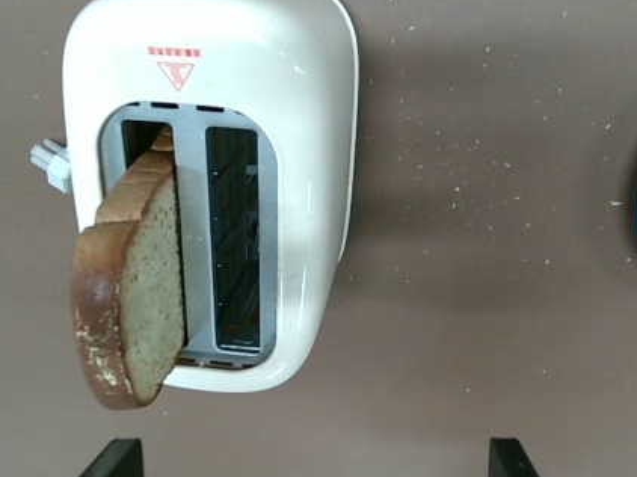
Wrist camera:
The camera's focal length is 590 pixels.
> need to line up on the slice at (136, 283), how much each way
left 8 centimeters, up 3 centimeters
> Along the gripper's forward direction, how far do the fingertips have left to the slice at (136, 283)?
9 centimeters
